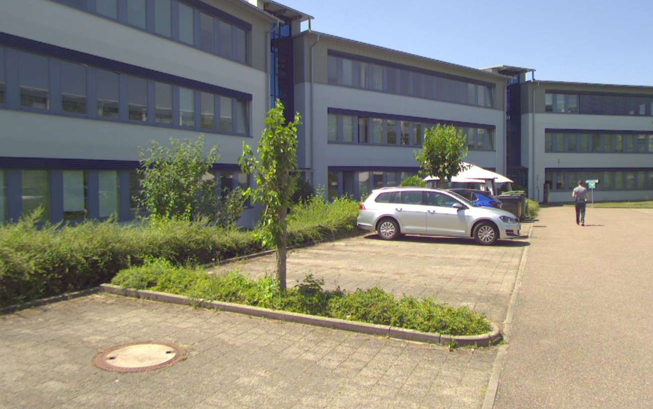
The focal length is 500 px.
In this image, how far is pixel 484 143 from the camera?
38226 millimetres

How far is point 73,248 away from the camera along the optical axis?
6615mm

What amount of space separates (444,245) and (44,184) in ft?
37.8

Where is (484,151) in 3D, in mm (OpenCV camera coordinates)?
(12066, -3890, 37700)

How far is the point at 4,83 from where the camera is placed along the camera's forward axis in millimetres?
13322

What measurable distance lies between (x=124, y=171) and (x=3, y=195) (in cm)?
402

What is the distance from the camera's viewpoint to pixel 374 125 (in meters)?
30.4

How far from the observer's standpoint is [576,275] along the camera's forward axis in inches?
326

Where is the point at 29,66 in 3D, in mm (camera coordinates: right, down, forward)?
(-8518, -3794, 14077)

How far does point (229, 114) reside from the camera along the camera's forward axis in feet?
73.7

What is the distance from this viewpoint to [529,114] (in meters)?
41.1

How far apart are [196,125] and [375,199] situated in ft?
30.9

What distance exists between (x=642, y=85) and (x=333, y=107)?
32.2 m

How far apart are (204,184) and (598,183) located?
32949mm

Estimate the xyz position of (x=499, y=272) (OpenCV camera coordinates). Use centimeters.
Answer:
(301, 113, 869)

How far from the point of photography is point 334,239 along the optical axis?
44.1 feet

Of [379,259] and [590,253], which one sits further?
[590,253]

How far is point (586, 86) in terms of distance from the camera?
42164 millimetres

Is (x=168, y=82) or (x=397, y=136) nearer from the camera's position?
(x=168, y=82)

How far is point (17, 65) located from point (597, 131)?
146 feet

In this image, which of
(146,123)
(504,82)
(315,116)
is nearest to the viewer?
(146,123)

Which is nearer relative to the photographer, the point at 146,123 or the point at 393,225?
the point at 393,225

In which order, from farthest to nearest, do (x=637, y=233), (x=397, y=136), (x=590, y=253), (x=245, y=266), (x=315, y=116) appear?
(x=397, y=136)
(x=315, y=116)
(x=637, y=233)
(x=590, y=253)
(x=245, y=266)
